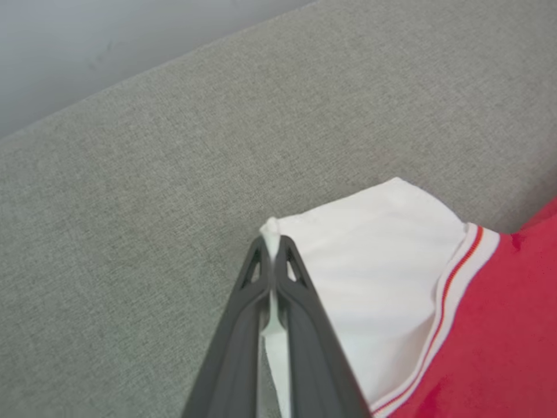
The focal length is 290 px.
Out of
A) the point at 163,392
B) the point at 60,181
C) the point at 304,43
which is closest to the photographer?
the point at 163,392

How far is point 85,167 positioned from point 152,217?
5.8 cm

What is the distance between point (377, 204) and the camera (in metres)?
0.17

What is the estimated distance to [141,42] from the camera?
29.0 centimetres

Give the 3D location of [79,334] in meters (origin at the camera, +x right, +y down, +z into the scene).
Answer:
(-0.107, 0.068, 0.147)

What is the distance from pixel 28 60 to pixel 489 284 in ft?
1.36

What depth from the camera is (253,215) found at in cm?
17.0

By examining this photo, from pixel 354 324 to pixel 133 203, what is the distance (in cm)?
14.3

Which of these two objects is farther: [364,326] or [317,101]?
[317,101]

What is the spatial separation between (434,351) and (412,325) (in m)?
0.02

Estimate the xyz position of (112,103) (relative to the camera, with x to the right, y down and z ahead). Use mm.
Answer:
(-113, -72, 186)

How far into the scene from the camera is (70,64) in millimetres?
274

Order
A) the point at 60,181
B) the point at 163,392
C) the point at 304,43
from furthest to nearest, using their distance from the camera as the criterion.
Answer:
the point at 304,43 > the point at 60,181 > the point at 163,392

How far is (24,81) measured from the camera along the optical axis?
267 millimetres

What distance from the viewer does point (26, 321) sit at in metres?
0.15

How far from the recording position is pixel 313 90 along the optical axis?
0.651 feet

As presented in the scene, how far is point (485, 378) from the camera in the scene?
0.15 meters

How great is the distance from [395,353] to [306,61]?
194 mm

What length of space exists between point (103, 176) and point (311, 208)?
13.0 cm

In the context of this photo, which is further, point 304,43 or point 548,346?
point 304,43

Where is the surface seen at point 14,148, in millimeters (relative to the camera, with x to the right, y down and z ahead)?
(-173, -39, 174)

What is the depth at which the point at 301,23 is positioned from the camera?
21.1cm

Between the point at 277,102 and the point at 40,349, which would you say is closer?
the point at 40,349
